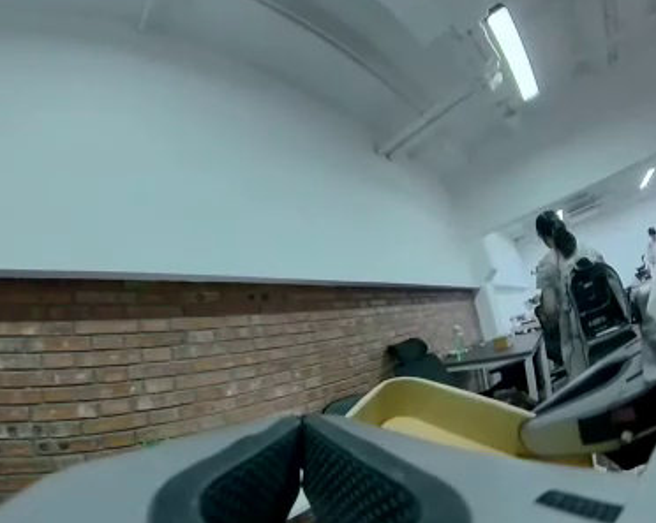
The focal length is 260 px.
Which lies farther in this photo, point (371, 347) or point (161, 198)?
point (371, 347)

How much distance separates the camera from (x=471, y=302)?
322.0 cm

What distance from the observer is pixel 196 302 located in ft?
3.369

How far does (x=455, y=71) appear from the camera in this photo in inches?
89.17

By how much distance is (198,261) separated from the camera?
0.961m

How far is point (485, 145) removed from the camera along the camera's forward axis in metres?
3.461

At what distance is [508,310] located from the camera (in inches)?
151.58

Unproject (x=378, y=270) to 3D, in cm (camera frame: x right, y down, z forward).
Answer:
(33.6, 5.6, 177.1)

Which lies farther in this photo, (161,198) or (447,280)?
(447,280)

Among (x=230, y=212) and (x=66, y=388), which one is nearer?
(x=66, y=388)

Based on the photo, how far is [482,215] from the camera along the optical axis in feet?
11.429

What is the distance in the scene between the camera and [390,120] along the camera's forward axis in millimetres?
2673

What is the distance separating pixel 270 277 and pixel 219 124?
0.906 m

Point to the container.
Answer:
[434,412]

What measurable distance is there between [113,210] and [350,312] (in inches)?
52.74

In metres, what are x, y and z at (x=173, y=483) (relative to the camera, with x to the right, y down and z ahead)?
(-0.040, 0.059, 0.049)

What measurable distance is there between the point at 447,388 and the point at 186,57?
6.737 feet

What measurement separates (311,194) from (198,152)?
2.252 feet
